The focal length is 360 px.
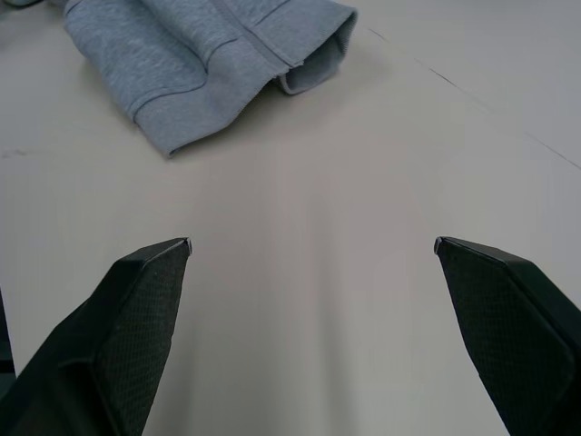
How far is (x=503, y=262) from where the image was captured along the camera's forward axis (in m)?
0.074

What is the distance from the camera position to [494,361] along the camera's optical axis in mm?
75

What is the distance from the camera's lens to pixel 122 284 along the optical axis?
6.8 cm

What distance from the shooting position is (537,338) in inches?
2.43

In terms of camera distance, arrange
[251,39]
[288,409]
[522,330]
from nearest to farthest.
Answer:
[522,330], [288,409], [251,39]

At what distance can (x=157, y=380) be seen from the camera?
3.07 inches

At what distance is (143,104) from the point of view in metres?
0.284

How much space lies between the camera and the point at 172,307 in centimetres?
8.9

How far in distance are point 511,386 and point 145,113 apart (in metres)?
0.288

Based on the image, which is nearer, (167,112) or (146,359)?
(146,359)

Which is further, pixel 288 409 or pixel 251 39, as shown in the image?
pixel 251 39

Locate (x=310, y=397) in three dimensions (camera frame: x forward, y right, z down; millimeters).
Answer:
(181, 13, 91)

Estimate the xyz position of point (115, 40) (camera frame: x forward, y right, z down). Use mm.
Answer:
(297, -142, -149)

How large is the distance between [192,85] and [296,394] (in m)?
0.233

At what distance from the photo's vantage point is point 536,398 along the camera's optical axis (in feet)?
0.204

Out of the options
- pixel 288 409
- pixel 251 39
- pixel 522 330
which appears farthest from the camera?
pixel 251 39

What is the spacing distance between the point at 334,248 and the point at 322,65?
0.576ft

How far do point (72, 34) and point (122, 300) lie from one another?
0.325 m

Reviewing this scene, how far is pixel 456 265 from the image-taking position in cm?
9.3

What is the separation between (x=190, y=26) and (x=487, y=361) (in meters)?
0.295

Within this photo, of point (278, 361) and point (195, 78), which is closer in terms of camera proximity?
point (278, 361)

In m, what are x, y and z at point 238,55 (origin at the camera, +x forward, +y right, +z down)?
(0.268, -0.036, -0.122)

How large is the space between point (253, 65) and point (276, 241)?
133 millimetres
